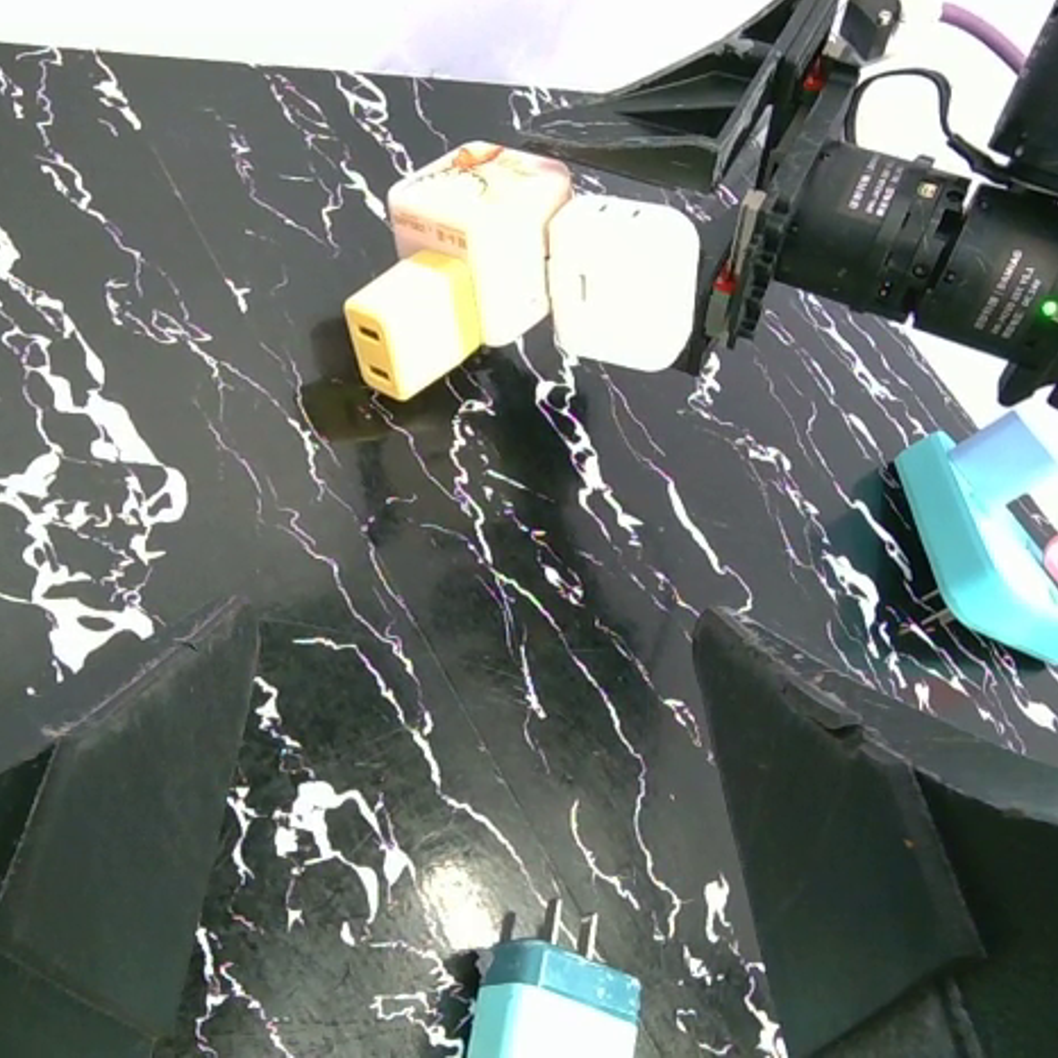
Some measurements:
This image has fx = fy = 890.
### Which direction, left or right as seen by the camera, moves the white adapter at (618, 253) horizontally farther from the yellow plug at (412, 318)?
Right

### In the image, which direction should the yellow plug be nudged to increase its distance from the white adapter, left or right?
Left

